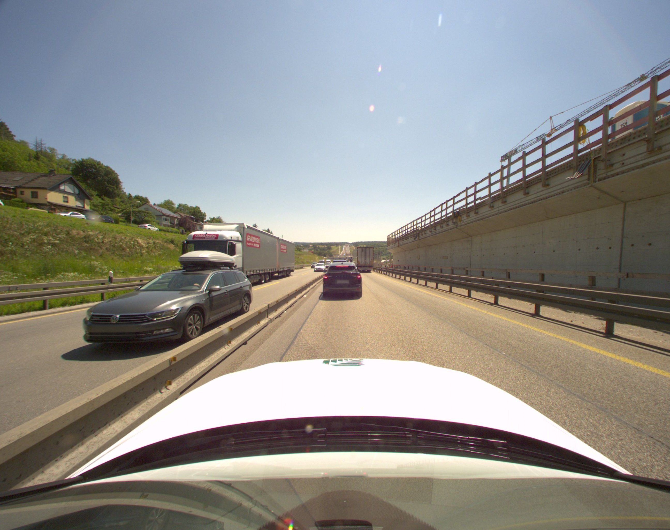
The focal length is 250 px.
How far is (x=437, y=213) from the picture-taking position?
22.3 meters

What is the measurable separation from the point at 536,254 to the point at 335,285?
33.2 ft

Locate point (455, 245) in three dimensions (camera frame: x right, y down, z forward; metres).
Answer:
(9.85, -1.54, 21.32)

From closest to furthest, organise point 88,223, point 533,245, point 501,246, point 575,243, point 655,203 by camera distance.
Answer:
point 655,203 < point 575,243 < point 533,245 < point 501,246 < point 88,223

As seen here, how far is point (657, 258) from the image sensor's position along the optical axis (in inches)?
298

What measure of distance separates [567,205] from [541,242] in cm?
241

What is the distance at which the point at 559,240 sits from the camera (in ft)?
36.2

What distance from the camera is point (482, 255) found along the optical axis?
17136mm

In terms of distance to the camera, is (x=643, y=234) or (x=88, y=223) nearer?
(x=643, y=234)

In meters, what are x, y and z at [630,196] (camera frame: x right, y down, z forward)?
(9.45, -2.13, 8.13)

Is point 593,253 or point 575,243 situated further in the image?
point 575,243

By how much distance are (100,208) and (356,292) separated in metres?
81.7

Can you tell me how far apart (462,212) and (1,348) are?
2062 cm

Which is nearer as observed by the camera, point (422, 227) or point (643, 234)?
point (643, 234)

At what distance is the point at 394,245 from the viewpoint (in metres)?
41.1

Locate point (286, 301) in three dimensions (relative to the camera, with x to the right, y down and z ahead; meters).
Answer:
(-1.89, 1.32, 8.86)

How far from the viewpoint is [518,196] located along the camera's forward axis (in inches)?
474

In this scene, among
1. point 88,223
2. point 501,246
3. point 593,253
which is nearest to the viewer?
point 593,253

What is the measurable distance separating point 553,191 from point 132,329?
569 inches

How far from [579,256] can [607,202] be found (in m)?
2.19

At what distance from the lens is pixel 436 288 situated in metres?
15.2

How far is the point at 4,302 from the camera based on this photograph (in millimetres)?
7276

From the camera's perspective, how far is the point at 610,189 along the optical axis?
8.26m
